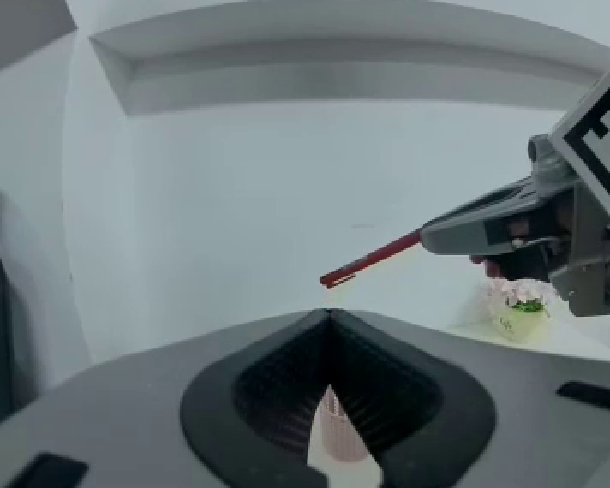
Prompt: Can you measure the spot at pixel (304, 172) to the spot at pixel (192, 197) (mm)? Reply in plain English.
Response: Straight-line distance, the spot at pixel (304, 172) to the spot at pixel (192, 197): 265 millimetres.

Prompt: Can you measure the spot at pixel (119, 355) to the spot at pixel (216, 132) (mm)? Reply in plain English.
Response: Straight-line distance, the spot at pixel (119, 355) to the spot at pixel (216, 132): 576 millimetres.

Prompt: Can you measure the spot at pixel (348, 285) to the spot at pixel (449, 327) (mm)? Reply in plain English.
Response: Straight-line distance, the spot at pixel (348, 285) to the spot at pixel (449, 327): 292 millimetres.

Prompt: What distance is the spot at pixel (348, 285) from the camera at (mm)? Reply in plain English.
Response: The spot at pixel (348, 285) lies at roughly 594 millimetres from the camera.

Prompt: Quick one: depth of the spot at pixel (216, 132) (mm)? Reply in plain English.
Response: The camera is separated from the spot at pixel (216, 132) by 533 millimetres.

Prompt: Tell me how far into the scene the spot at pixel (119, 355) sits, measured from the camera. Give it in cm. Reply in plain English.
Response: In camera coordinates, the spot at pixel (119, 355) has a depth of 55 centimetres.

